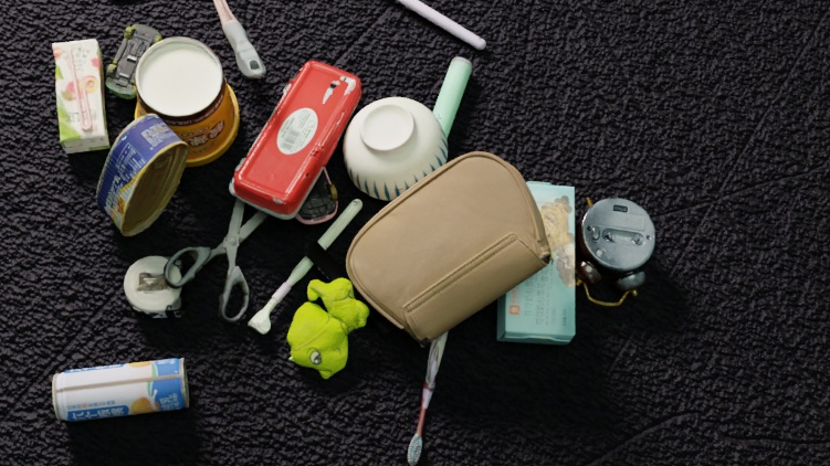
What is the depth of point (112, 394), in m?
1.024
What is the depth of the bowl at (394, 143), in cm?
111.3
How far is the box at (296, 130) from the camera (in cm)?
111.7
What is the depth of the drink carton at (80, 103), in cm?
114.7
